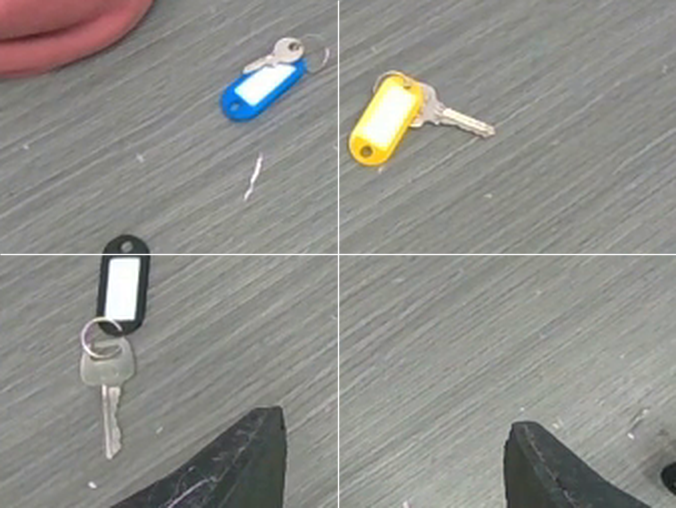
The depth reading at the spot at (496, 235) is 0.374 m.
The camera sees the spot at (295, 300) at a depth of 0.367 m.
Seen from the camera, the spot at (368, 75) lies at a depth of 0.405 m.
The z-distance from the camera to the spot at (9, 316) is 0.371 m.
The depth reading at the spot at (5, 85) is 0.411 m.
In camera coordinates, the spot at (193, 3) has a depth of 0.422 m.
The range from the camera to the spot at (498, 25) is 0.412 m.
